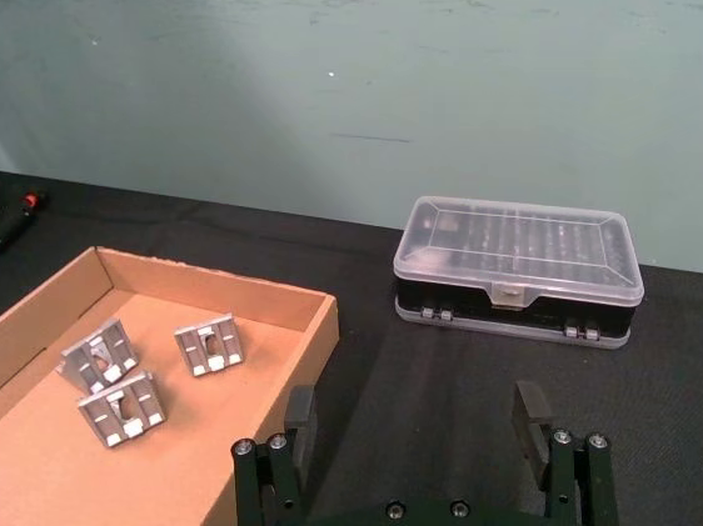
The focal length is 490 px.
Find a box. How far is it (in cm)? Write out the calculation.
Position in the image: (542, 272)
Edge pixels: (396, 253), (642, 284)
Apparent span = √((642 - 396)² + (284 - 253)²) = 248 px
Physical span ≈ 15.6 cm
Distance = focal length × physical span / apparent span = 490 × 15.6 / 248 = 30.8 cm
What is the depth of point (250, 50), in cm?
68.3
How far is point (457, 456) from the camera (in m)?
0.269
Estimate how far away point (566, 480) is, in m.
0.122
